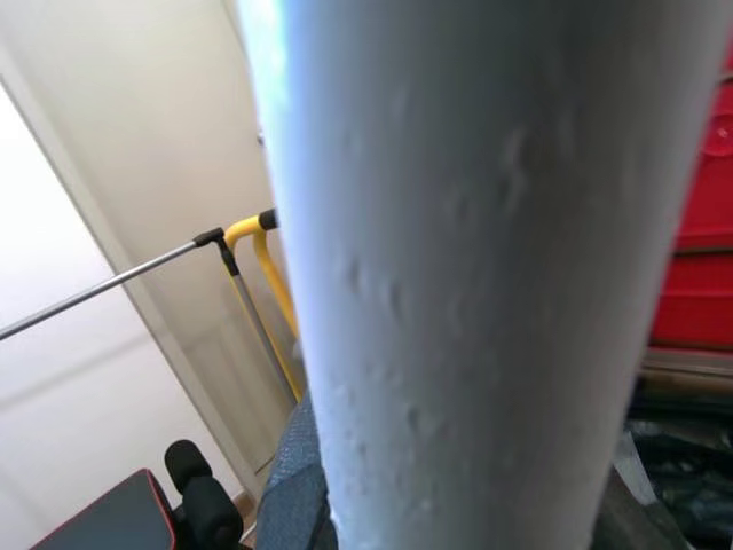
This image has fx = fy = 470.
[INFO] the spot at <525, 454> camera depth: 0.07 metres
[INFO] depth of the spot at <432, 415>: 0.07 metres
[INFO] the spot at <684, 190> camera distance: 0.07 metres
[INFO] more remote of the spot at <566, 185> and the spot at <380, 493>: the spot at <380, 493>
[INFO] the spot at <493, 416> distance to camera: 0.07 metres
